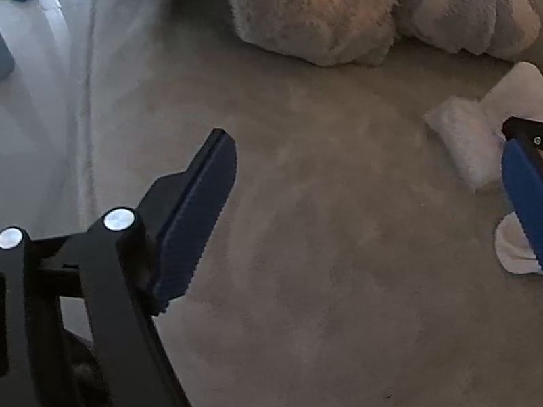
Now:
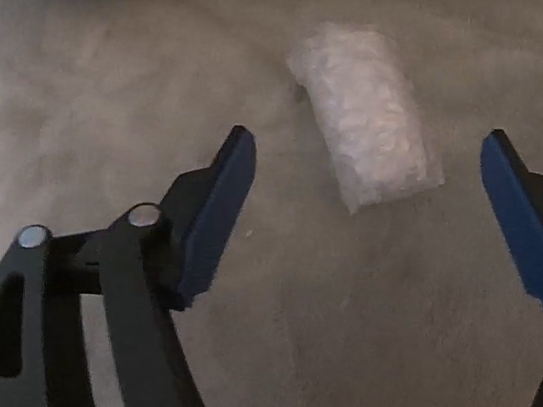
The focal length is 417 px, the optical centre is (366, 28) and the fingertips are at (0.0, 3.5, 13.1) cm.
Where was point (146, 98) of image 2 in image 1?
[346, 133]
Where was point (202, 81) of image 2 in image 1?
[376, 125]
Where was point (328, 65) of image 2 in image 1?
[456, 120]
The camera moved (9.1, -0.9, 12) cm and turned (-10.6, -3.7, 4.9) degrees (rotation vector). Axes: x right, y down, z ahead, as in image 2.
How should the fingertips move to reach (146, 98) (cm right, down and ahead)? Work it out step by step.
Same point in image 1: (346, 133)
Lens distortion: too large to triangulate
Depth by eye ≈ 13.9 cm
Right of the camera ≈ -8.3 cm
Down from the camera ≈ 2.6 cm
Offset = (right, down, depth) - fingertips = (-8.3, 2.6, 13.9) - (0.0, 3.5, 13.1) = (-8.3, -0.9, 0.8) cm
Between the fingers? no
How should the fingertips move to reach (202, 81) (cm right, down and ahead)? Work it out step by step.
Same point in image 1: (376, 125)
Lens distortion: small
With the camera's turn undone = (376, 125) rotated by (10.6, 3.7, -4.9) degrees = (407, 44)
Parallax in x = 407 - 202 = 205 px
Pixels from centre = 407 - 366 = 41 px
Depth = (focal length * move right - pixels from centre * move ahead) / parallax = (417 * 9.1 - 41 * 12) / 205 = (3794.7 - 492) / 205 = 3302.7 / 205 = 16.1 cm
Right of the camera ≈ -6.7 cm
Down from the camera ≈ 2.2 cm
Offset = (right, down, depth) - fingertips = (-6.7, 2.2, 16.1) - (0.0, 3.5, 13.1) = (-6.7, -1.3, 3.0) cm
Between the fingers? no
